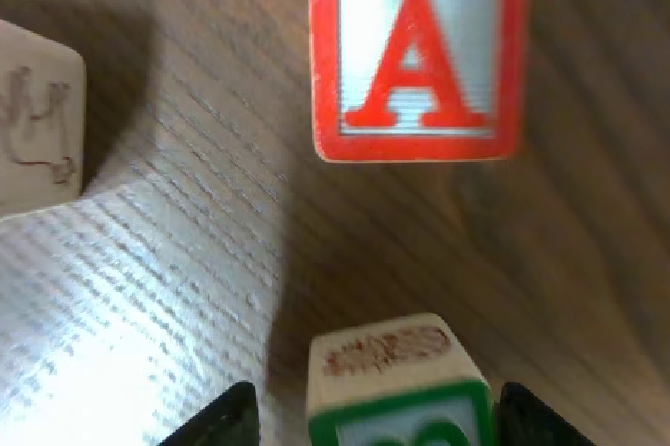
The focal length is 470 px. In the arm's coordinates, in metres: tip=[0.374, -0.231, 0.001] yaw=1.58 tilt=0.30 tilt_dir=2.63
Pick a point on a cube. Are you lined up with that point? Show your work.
Cube: pixel (400, 400)
Going straight down, the gripper lands at: (368, 410)
Offset right in the image: about 0.002 m
Offset up in the image: about 0.013 m
Image right, in the arm's axes = (cos(yaw), sin(yaw)) = (cos(1.58), sin(1.58)) = (-0.009, 1.000)
Image up, in the arm's axes = (-sin(yaw), cos(yaw)) = (-1.000, -0.009)
Move = offset right * image right + offset up * image up = 0.002 * (-0.009, 1.000) + 0.013 * (-1.000, -0.009) = (-0.013, 0.002) m
Goal = tip + move = (0.374, -0.231) + (-0.013, 0.002) = (0.361, -0.229) m
Length of the move = sqrt((-0.013)^2 + 0.002^2) = 0.013 m
Lined up (within 0.02 m)? 0.013 < 0.02, so yes
